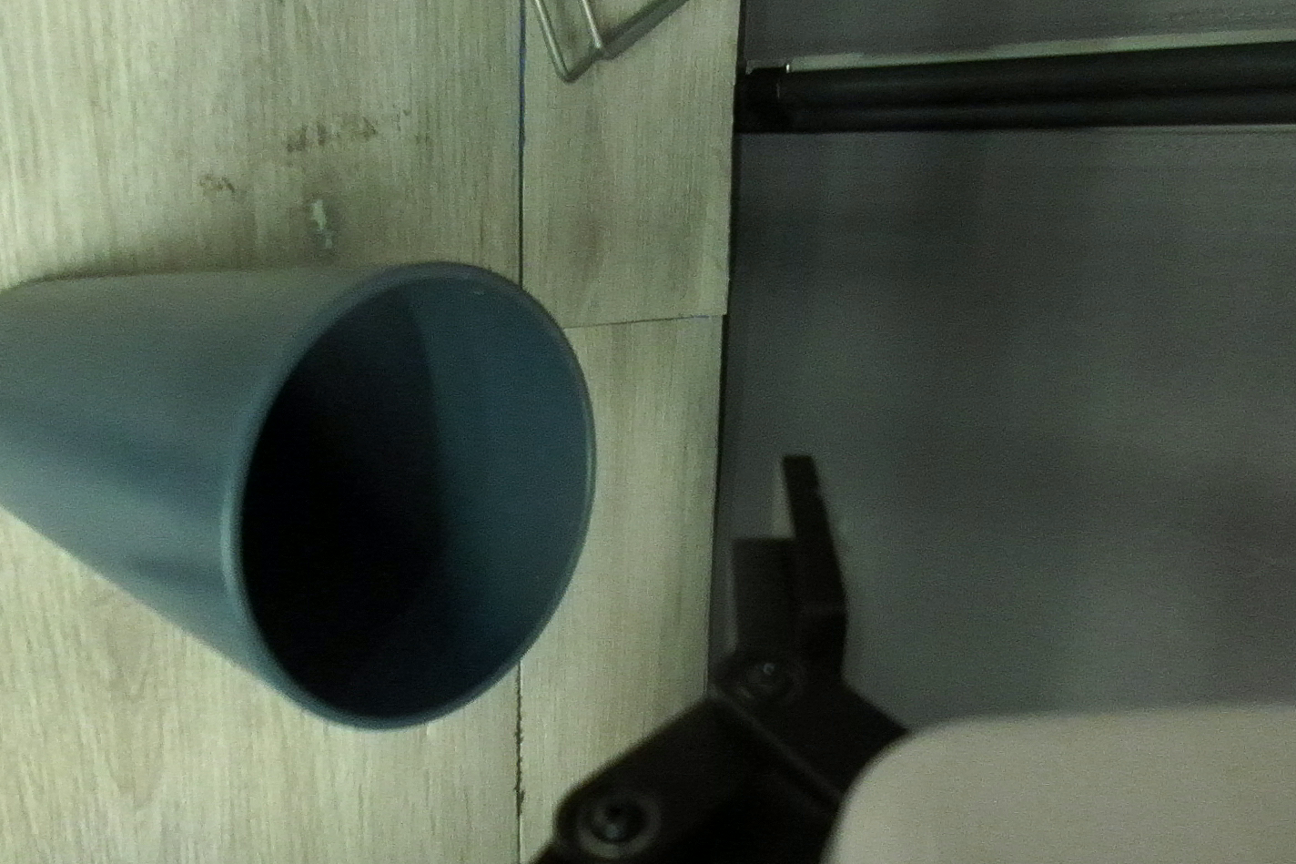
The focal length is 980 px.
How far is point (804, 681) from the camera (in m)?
0.106
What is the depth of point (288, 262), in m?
0.313
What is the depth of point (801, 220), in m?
0.579
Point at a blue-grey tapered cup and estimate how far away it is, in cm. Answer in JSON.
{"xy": [96, 419], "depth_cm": 18.2}
